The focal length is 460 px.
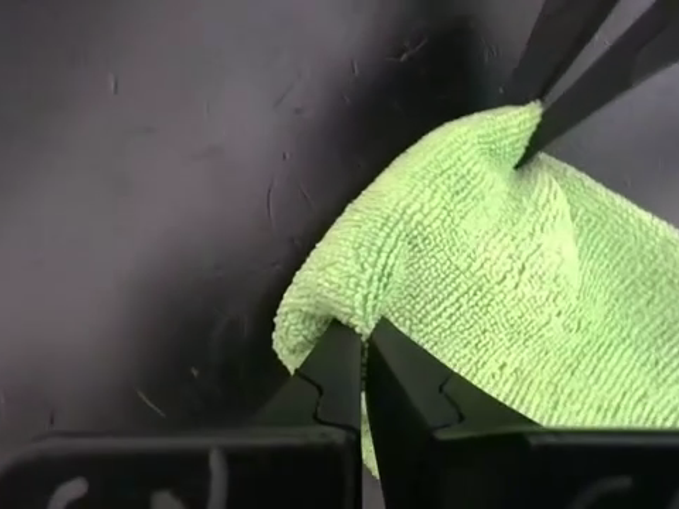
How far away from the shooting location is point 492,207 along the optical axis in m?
0.140

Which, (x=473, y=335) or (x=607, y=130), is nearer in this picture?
(x=473, y=335)

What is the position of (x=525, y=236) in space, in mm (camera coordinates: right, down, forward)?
(57, -5, 144)

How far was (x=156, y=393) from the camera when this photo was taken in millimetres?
112

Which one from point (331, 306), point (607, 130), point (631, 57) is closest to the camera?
point (331, 306)

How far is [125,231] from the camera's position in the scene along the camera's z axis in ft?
0.375

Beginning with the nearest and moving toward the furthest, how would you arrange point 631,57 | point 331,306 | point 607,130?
point 331,306 < point 631,57 < point 607,130

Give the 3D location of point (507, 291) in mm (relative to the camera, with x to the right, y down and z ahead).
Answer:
(50, 11, 139)

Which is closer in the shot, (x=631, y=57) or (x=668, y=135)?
(x=631, y=57)

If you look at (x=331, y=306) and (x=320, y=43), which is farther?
(x=320, y=43)

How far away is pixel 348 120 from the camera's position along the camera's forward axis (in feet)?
0.453

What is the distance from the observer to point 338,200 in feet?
0.440

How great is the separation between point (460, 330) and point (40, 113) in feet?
0.414

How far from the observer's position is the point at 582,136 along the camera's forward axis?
0.549 ft

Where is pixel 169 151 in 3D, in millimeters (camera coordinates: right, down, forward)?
(-45, -27, 120)

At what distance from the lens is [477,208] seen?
136mm

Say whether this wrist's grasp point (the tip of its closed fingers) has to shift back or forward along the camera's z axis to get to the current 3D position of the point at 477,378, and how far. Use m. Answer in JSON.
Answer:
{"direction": "forward", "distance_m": 0.025}

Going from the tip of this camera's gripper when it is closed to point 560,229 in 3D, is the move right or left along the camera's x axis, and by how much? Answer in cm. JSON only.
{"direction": "right", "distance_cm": 6.6}

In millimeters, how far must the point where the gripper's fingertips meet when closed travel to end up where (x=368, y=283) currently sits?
13

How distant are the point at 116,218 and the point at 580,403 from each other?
144mm

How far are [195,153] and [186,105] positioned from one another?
0.014 metres

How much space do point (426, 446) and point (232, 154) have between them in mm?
93

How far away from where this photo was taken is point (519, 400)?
0.449 feet

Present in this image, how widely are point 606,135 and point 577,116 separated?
1.70 inches

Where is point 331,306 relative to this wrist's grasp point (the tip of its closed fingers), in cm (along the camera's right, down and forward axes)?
(-0.7, -0.8, -0.4)

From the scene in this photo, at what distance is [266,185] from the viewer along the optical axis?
12.8 centimetres

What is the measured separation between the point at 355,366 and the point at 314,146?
76 millimetres
